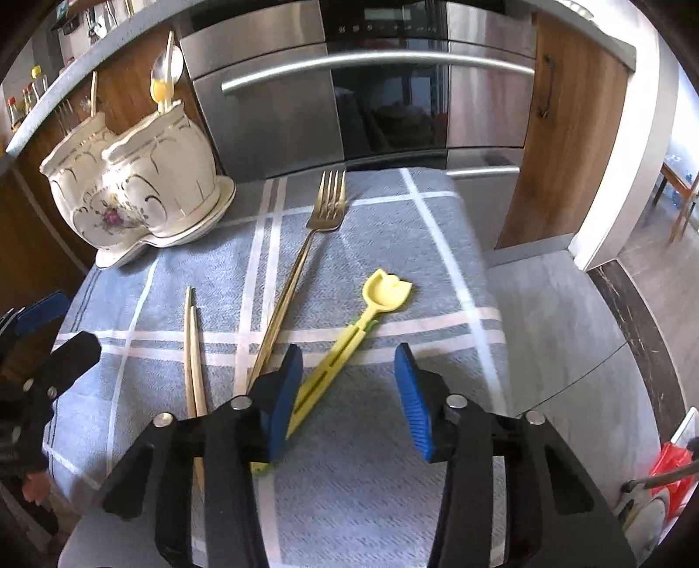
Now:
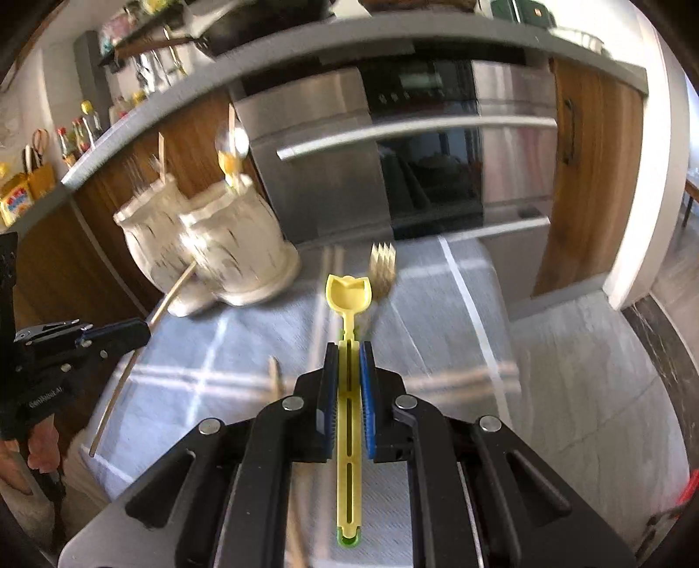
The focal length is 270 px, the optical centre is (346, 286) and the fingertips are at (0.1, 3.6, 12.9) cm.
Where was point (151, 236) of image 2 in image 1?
[73, 180]
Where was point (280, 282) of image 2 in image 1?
[212, 218]
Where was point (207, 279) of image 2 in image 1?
[130, 221]
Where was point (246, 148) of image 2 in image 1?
[180, 72]
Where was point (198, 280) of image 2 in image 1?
[123, 225]
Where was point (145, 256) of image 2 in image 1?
[68, 205]
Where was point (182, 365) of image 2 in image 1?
[111, 327]
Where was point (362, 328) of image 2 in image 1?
[306, 266]
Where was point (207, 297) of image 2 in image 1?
[135, 244]
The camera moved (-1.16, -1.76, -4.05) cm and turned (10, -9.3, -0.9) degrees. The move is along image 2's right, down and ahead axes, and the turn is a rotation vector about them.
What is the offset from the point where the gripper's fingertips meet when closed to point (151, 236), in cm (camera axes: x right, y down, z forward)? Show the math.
Same point in image 1: (73, 180)
Lens distortion: too large to triangulate
Estimated depth: about 20.4 cm
Right of the camera: about -18.5 cm
Down from the camera: about -4.8 cm
Offset = (right, down, depth) - fingertips = (-18.5, -4.8, 20.4) - (0.1, 3.6, 12.9) = (-18.6, -8.4, 7.5) cm
Would the fingertips close on that exact spot? no
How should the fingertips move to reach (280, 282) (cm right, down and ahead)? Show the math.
Same point in image 1: (212, 218)
Lens distortion: too large to triangulate
Estimated depth: about 25.5 cm
Right of the camera: about -6.4 cm
Down from the camera: about -0.4 cm
Offset = (right, down, depth) - fingertips = (-6.4, -0.4, 25.5) - (0.1, 3.6, 12.9) = (-6.5, -4.0, 12.6) cm
Would the fingertips close on that exact spot? no
